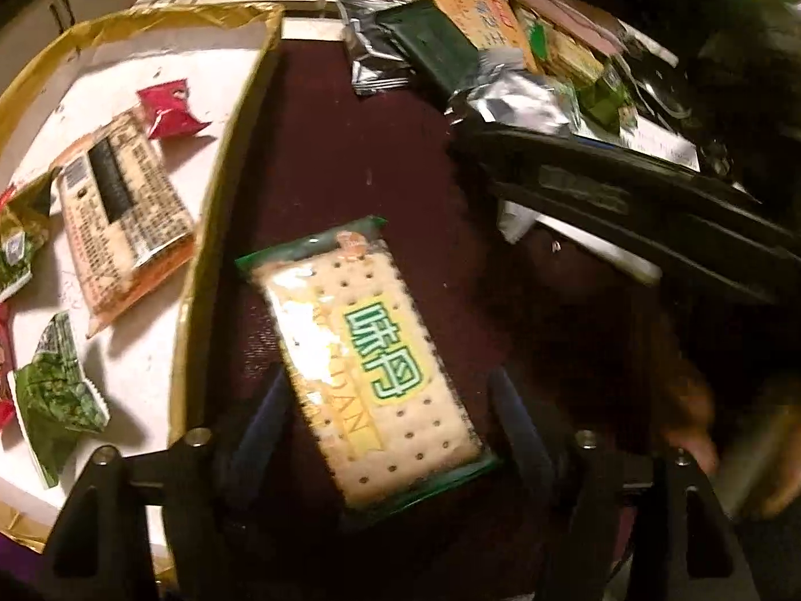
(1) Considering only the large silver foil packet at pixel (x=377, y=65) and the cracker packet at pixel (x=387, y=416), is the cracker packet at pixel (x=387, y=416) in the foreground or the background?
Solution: the foreground
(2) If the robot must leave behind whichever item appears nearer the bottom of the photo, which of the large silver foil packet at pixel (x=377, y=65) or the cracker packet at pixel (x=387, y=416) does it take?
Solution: the large silver foil packet
